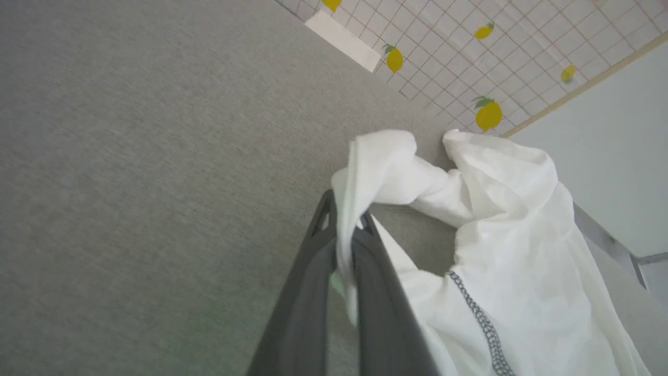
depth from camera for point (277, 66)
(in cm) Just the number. 23.5
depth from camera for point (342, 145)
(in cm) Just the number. 21.9
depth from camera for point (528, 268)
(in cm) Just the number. 22.5
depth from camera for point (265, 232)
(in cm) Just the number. 15.8
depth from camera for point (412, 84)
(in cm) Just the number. 78.9
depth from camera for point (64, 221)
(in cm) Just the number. 12.0
